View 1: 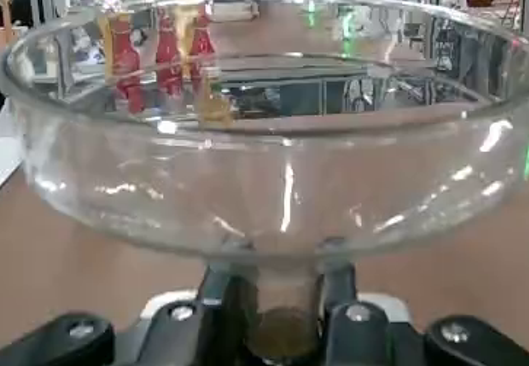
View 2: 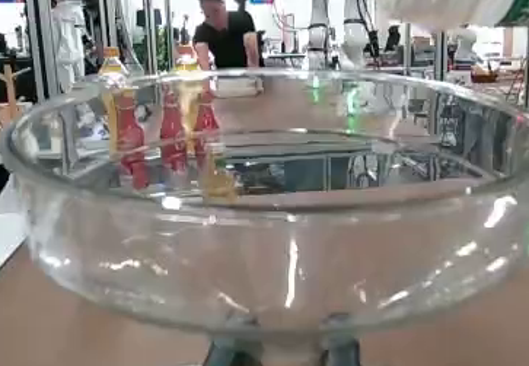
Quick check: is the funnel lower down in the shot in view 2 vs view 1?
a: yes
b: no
a
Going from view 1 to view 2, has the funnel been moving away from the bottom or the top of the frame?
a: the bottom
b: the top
b
